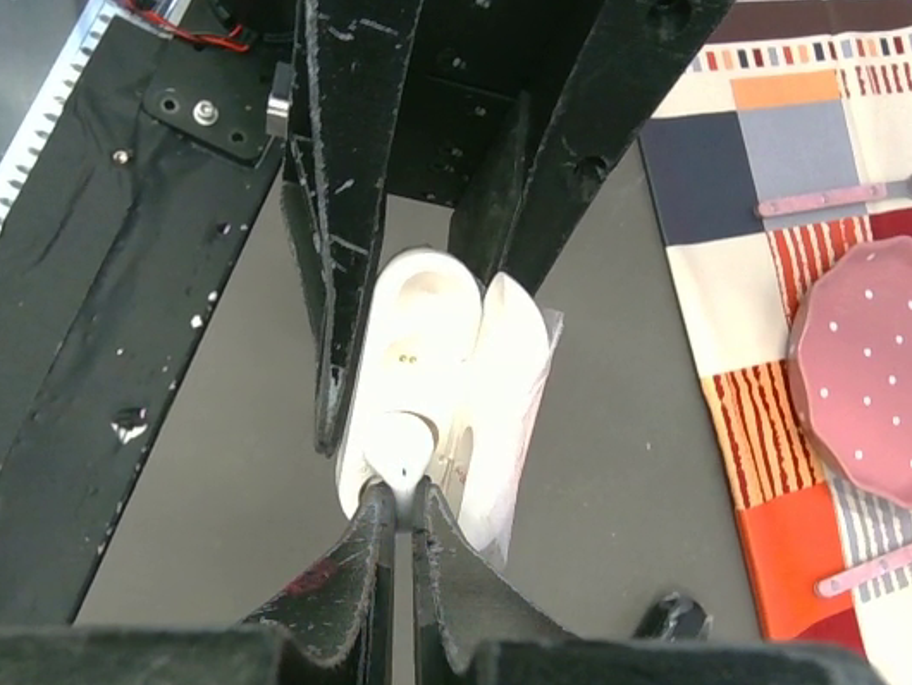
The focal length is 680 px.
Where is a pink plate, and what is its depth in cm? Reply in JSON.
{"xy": [881, 369], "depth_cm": 49.2}
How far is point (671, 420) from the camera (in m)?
0.45
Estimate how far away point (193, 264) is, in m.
0.38
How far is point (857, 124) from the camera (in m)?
0.52
